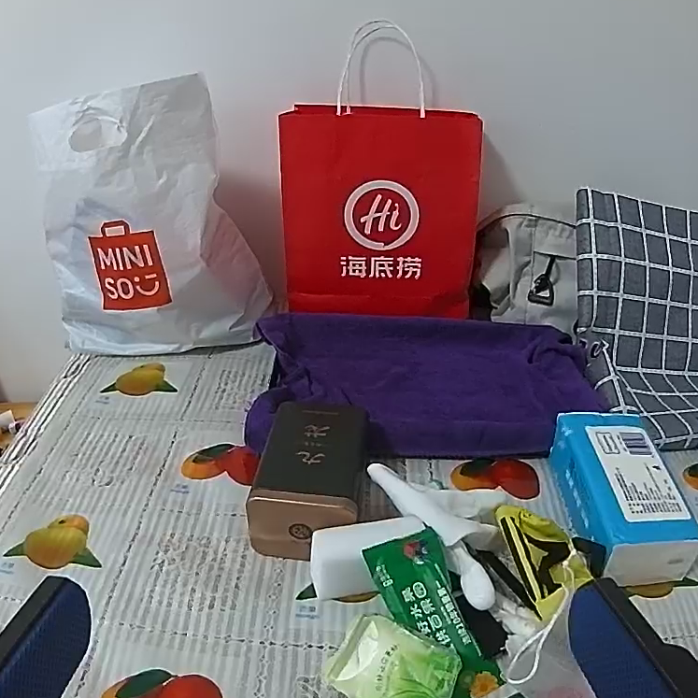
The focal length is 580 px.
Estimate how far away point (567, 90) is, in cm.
63.5
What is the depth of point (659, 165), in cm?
68.6
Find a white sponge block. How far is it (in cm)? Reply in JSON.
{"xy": [352, 557], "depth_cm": 38.1}
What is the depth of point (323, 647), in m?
0.373
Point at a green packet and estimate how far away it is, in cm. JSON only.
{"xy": [426, 596], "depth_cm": 37.2}
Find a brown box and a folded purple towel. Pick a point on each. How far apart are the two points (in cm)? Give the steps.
Brown box: at (307, 474), depth ≈ 42.1 cm
Folded purple towel: at (414, 380), depth ≈ 63.0 cm
Offset across the image ≈ 13.7 cm
Depth offset = 63.0 − 42.1 = 20.9 cm
Distance = √(offset across the image² + depth offset²) = √(13.7² + 20.9²) = 25.0 cm
